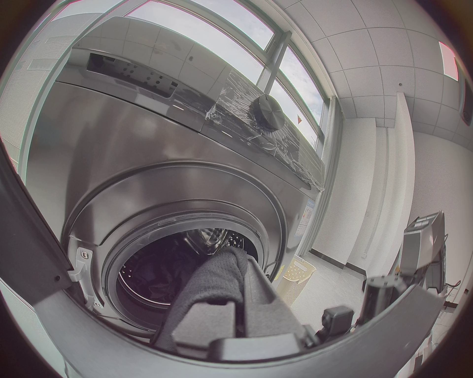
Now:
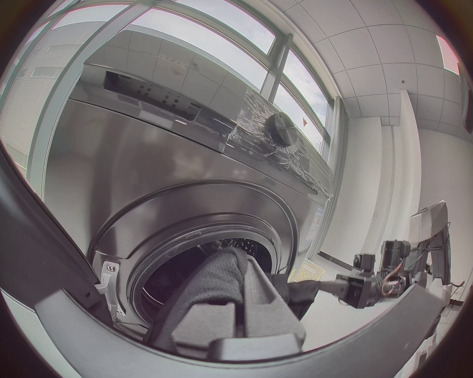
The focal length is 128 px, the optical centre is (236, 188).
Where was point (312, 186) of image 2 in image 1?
[302, 178]
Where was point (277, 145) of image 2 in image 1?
[262, 128]
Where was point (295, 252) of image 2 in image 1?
[283, 247]
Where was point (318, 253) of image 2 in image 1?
[309, 250]
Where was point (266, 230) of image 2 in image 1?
[251, 222]
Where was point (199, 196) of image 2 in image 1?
[174, 178]
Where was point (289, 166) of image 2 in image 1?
[276, 153]
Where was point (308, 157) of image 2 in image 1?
[297, 146]
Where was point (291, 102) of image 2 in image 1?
[286, 99]
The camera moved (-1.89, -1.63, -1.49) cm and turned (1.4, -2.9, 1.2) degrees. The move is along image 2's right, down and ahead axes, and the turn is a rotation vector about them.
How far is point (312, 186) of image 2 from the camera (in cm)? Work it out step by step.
In image 1: (302, 178)
Lens distortion: too large to triangulate
Estimated depth ~ 27.4 cm
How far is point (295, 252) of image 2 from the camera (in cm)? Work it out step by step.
In image 1: (283, 247)
Lens distortion: too large to triangulate
Estimated depth ~ 30.5 cm
